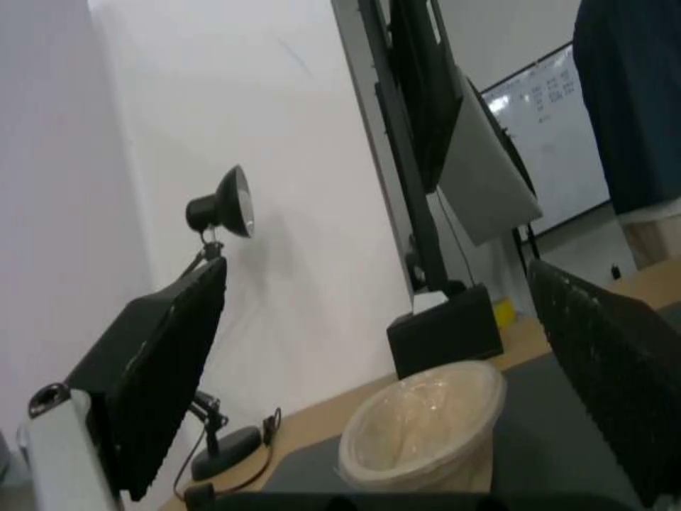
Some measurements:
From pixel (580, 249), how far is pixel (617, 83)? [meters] 1.757
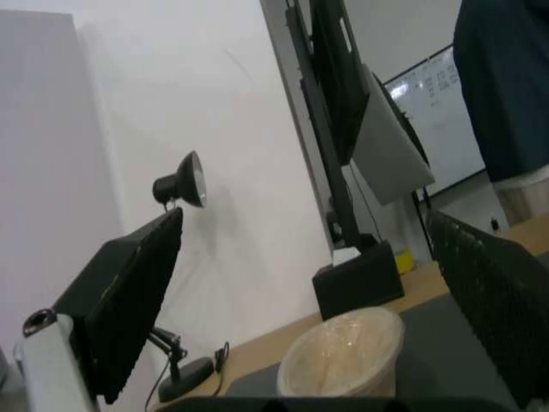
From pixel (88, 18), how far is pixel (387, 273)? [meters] 1.279
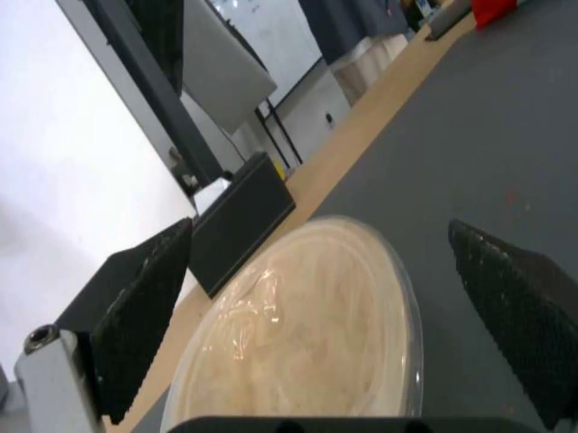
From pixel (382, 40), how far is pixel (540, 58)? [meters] 0.851
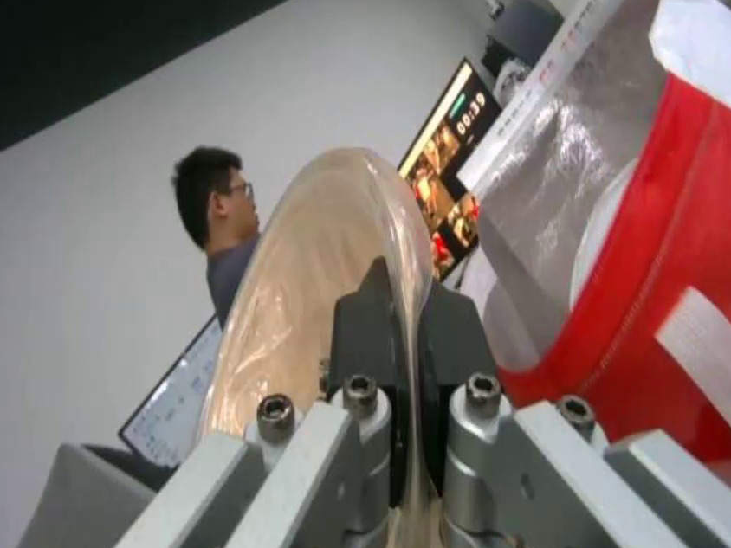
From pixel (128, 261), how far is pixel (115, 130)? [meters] 0.816
